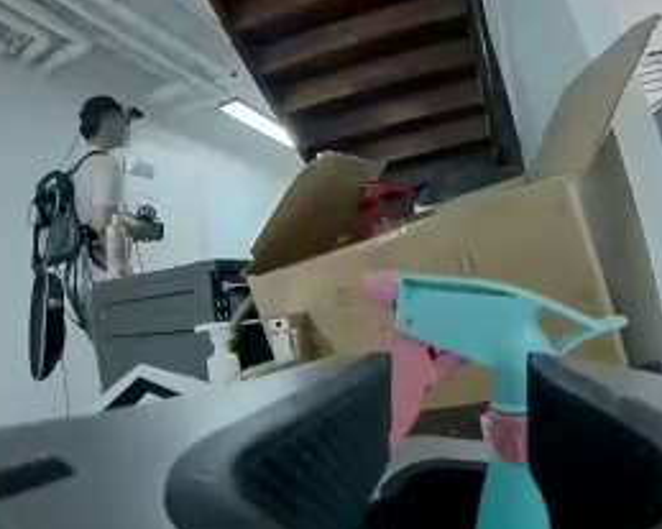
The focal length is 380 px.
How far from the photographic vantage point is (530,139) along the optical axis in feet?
5.488

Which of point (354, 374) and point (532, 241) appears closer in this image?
point (354, 374)

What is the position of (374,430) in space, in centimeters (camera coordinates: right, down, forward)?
(1.0, 4.5, 10.5)

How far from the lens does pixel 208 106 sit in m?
3.183

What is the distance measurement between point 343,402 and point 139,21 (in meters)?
2.520

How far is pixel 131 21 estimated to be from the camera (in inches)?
74.48

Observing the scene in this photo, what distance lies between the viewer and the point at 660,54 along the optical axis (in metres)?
3.547

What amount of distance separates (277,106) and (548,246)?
1996 millimetres

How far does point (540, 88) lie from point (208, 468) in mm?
1425

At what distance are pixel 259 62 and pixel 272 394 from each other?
2.196 meters

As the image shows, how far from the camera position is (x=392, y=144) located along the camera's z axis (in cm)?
230.7

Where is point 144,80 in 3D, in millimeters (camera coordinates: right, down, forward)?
(-1555, -1352, 2879)

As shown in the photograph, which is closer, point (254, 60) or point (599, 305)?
point (599, 305)

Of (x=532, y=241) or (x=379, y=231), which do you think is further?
(x=379, y=231)

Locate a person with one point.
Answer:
[98, 213]

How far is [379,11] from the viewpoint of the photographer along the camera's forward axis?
1.650 meters

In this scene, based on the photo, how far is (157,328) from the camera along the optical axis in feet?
3.446

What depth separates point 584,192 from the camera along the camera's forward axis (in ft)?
2.681
